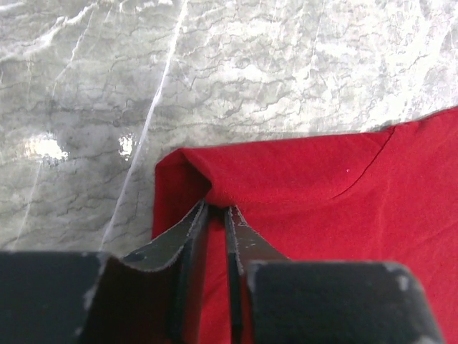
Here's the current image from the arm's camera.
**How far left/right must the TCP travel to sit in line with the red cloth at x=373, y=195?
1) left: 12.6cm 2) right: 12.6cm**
2)

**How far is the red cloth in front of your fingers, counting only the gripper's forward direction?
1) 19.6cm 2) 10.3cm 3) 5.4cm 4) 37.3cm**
3)

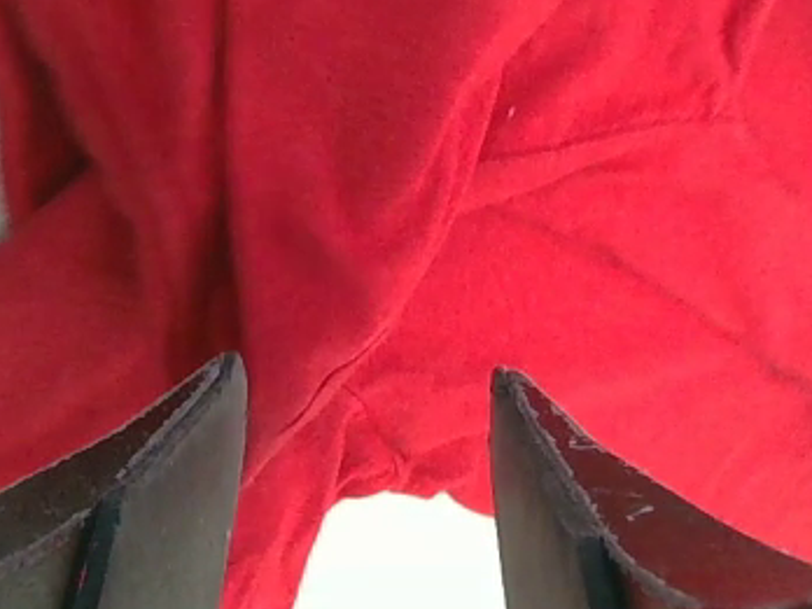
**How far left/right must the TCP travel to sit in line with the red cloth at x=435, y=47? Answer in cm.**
right: 1.2cm

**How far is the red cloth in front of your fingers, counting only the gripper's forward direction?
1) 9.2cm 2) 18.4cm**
1)

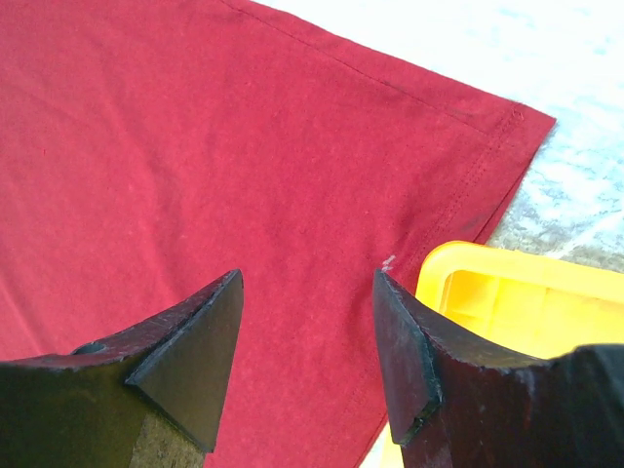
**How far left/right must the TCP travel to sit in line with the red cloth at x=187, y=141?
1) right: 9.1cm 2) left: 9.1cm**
2)

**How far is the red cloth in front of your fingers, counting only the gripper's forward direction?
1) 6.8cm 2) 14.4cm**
2)

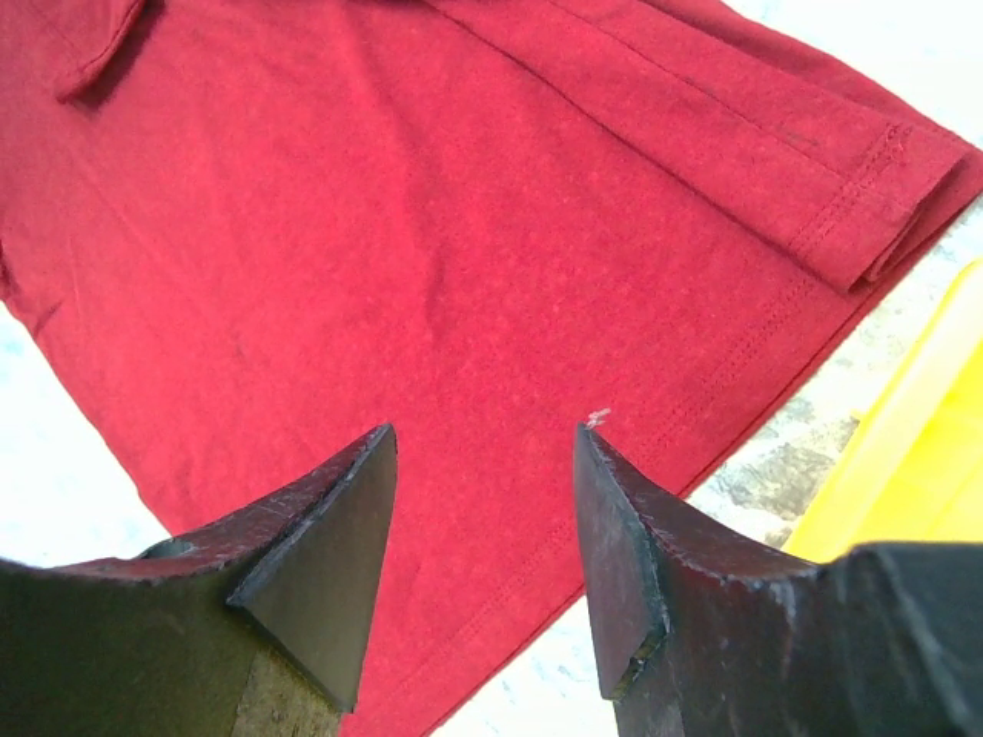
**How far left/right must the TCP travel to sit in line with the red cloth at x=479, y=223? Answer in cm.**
left: 0.7cm

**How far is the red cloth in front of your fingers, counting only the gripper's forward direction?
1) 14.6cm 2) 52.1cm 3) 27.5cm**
1)

